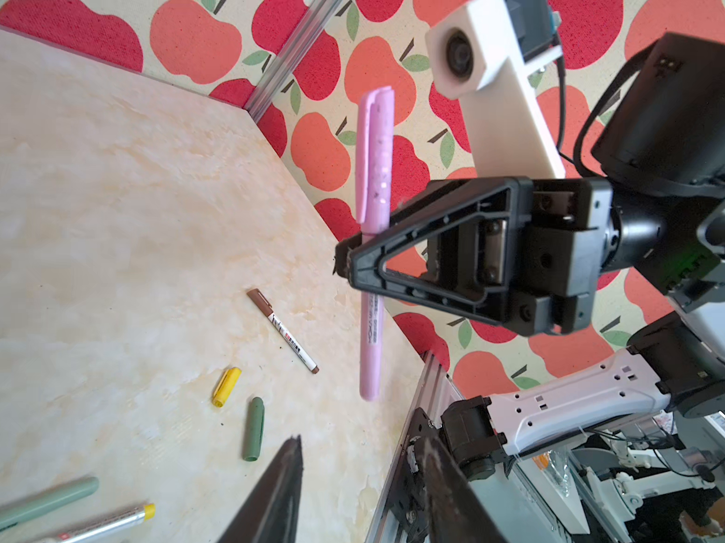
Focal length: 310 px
how much left or right till im lined up with the pink pen @ column 376, row 103 Answer: Right by 0.3 in
For alignment with the pink pen @ column 376, row 103, how much vertical motion in the tool frame does the gripper need? Answer: Up by 3.5 in
Which way to the yellow cap @ column 231, row 377 from the tool tip, left or right? Answer: Left
How far ahead of your fingertips is the yellow cap @ column 231, row 377, counting only the way the gripper faces? Answer: 7.6 in
How far ahead of the fingertips, along the approach axis, is the pink pen @ column 376, row 103? Answer: 3.2 in
